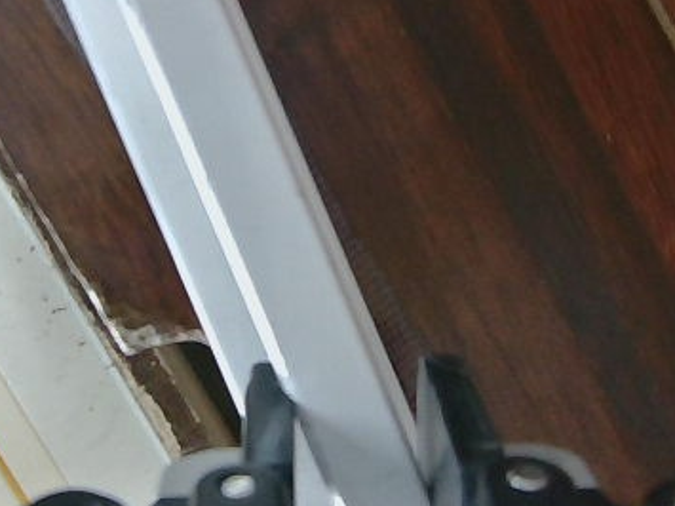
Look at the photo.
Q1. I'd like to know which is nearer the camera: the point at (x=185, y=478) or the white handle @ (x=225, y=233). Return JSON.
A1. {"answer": "point at (x=185, y=478)"}

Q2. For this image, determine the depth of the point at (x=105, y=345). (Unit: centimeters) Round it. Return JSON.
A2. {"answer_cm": 24}

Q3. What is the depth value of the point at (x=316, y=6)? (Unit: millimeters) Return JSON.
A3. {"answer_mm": 245}

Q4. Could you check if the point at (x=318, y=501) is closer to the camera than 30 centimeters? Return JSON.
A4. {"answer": true}

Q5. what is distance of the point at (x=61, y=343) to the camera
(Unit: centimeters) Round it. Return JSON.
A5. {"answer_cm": 25}

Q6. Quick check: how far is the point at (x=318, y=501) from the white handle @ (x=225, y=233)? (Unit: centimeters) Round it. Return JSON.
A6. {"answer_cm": 5}

